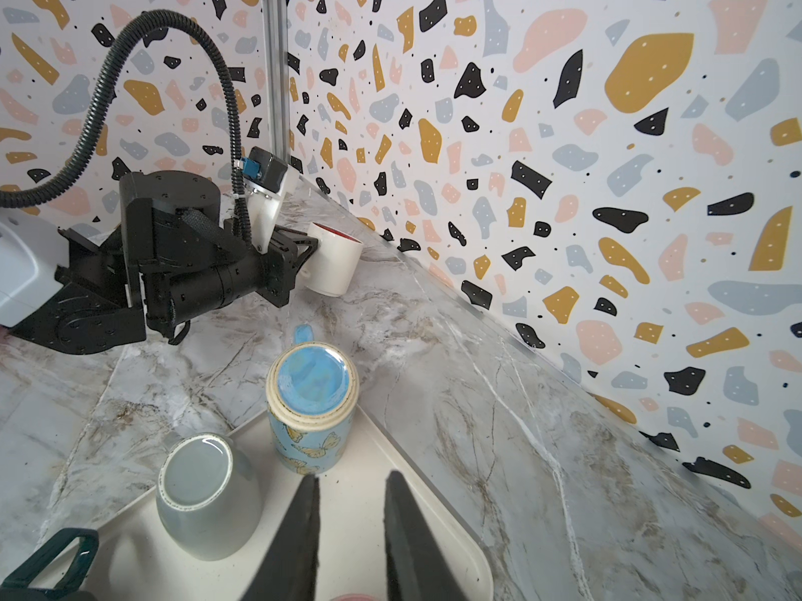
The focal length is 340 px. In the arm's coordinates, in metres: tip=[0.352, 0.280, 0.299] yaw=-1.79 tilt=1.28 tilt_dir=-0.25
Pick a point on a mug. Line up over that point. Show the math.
Mug: pixel (208, 489)
Going straight down, the gripper lands: below the picture
Offset right in the picture ≈ -0.088 m
Offset up in the picture ≈ 0.056 m
Picture right, in the arm's axes = (cos(yaw), sin(yaw)) = (cos(-1.79), sin(-1.79)) = (-0.217, -0.976)
Picture up, in the arm's axes = (-sin(yaw), cos(yaw)) = (0.976, -0.217)
Move = offset right × picture right + offset up × picture up = -0.088 × (-0.217, -0.976) + 0.056 × (0.976, -0.217) = (0.074, 0.074) m
Goal = tip + move = (0.352, 0.280) + (0.074, 0.074) = (0.426, 0.354) m
Distance to move = √(0.074² + 0.074²) = 0.105 m
Lined up to begin with (within 0.02 m)? 0.105 ≥ 0.02, so no
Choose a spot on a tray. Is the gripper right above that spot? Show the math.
Tray: pixel (141, 566)
Going straight down, the gripper lands: below the picture
Offset right in the picture ≈ -0.155 m
Offset up in the picture ≈ 0.029 m
Picture right, in the arm's axes = (cos(yaw), sin(yaw)) = (cos(-1.79), sin(-1.79)) = (-0.217, -0.976)
Picture up, in the arm's axes = (-sin(yaw), cos(yaw)) = (0.976, -0.217)
Move = offset right × picture right + offset up × picture up = -0.155 × (-0.217, -0.976) + 0.029 × (0.976, -0.217) = (0.062, 0.145) m
Goal = tip + move = (0.352, 0.280) + (0.062, 0.145) = (0.414, 0.425) m
Distance to move = √(0.062² + 0.145²) = 0.158 m
Lined up (within 0.02 m)? 0.158 ≥ 0.02, so no
